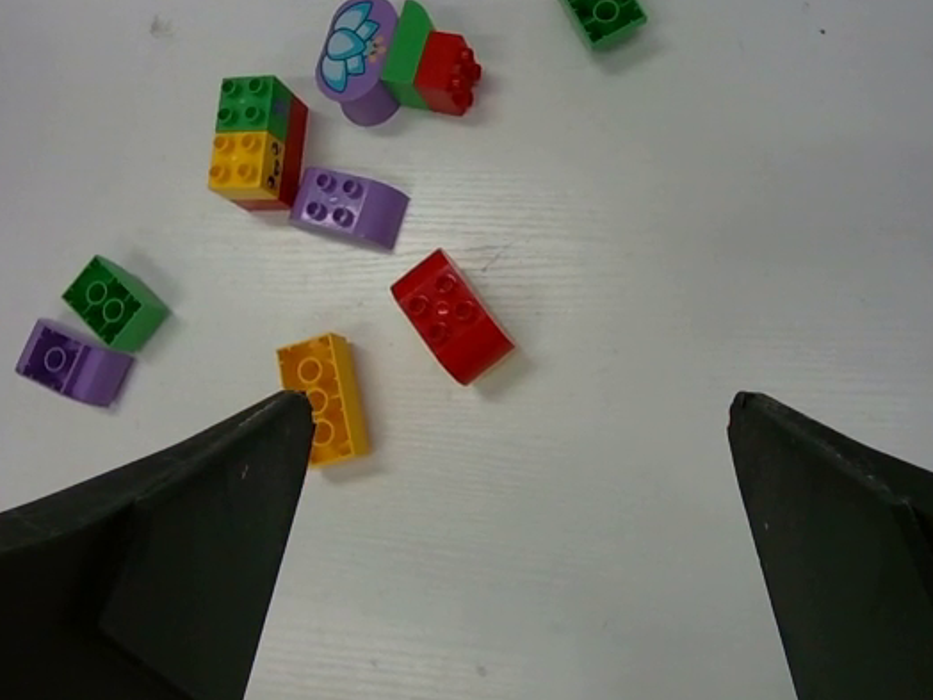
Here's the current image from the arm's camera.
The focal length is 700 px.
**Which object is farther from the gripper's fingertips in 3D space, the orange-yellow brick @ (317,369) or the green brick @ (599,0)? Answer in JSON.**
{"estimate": "green brick"}

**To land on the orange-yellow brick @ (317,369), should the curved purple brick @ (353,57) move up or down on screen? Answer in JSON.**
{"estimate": "down"}

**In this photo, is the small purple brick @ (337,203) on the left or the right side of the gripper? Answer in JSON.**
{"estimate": "left"}

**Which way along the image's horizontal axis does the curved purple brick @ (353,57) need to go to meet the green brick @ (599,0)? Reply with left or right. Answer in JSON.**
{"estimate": "right"}

